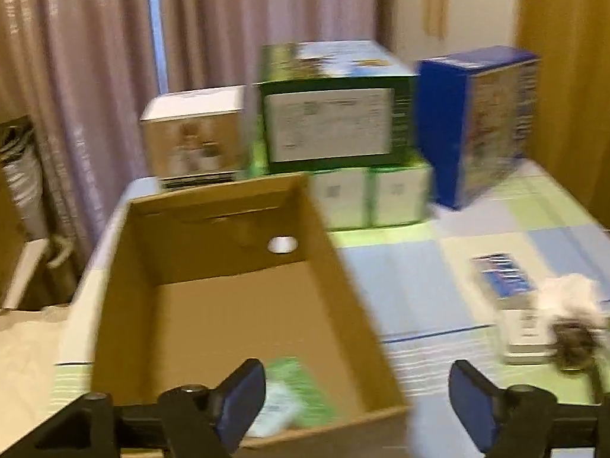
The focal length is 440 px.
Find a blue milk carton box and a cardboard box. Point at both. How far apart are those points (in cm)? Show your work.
Blue milk carton box: at (474, 104), depth: about 59.1 cm
Cardboard box: at (335, 101), depth: about 52.6 cm
Offset across the image: about 19.6 cm
Depth offset = 59.1 - 52.6 = 6.5 cm
Straight-line distance = sqrt(offset across the image^2 + depth offset^2) = sqrt(19.6^2 + 6.5^2) = 20.6 cm
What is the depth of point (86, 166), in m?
1.421
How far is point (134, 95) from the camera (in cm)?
136.0
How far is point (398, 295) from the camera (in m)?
0.532
